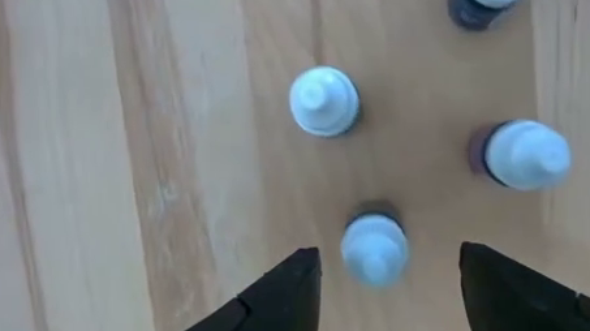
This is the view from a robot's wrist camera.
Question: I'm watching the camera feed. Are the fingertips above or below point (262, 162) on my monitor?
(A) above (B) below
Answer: B

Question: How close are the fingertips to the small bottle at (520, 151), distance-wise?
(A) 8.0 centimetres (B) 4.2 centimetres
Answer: B

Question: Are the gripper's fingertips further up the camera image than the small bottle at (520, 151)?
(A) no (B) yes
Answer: A

